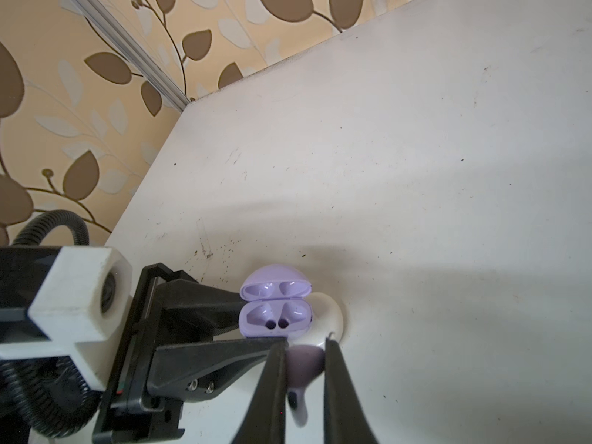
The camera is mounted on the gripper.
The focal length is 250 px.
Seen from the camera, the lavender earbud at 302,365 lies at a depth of 9.6 centimetres.
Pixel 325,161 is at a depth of 33.5 centimetres.
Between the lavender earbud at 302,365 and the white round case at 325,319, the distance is 12.7 centimetres.
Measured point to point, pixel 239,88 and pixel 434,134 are 50.3 centimetres apart.
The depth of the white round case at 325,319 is 21.8 centimetres.
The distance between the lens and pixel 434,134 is 27.3 centimetres.
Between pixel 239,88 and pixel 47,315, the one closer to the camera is pixel 47,315.
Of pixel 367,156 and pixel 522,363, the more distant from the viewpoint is pixel 367,156.
